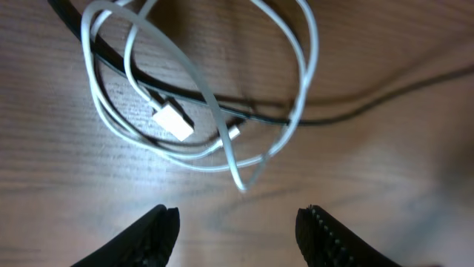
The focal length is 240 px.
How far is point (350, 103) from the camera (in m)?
0.179
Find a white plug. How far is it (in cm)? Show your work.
Pixel: (168, 118)
Opposite edges: (160, 109), (188, 137)
Size in pixels = sqrt((188 - 160)**2 + (137 - 109)**2) = 40 px
Real size ~ 2.7 cm
Depth = focal length * real size / size in pixels = 240 * 2.7 / 40 = 16.2 cm
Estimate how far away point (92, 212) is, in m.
0.181
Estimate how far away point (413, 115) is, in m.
0.201
